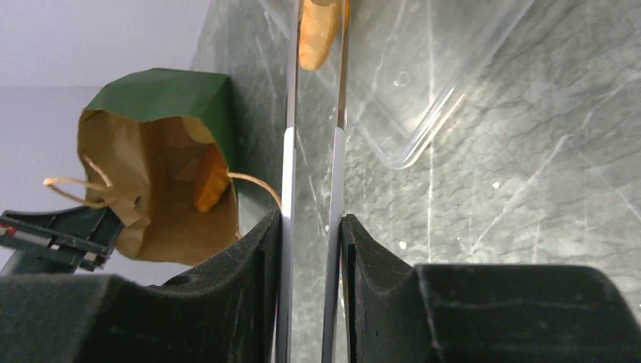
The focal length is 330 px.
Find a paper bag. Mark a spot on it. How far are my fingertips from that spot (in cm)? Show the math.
Where the fingertips would meet: pixel (313, 221), depth: about 14.9 cm
Paper bag: pixel (137, 144), depth: about 38.1 cm
Ahead = object depth - fingertip depth = 38.1 - 14.9 = 23.2 cm
Right of the fingertips: about -21.5 cm
Down from the fingertips: about -6.1 cm
Total distance = sqrt(ahead^2 + right^2 + down^2) = sqrt(23.2^2 + (-21.5)^2 + (-6.1)^2) = 32.2 cm
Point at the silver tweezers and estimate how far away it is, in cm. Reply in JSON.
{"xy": [283, 318], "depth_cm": 12.8}
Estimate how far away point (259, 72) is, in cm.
45.6
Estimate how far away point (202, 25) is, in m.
0.645
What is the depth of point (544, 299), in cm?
3.2
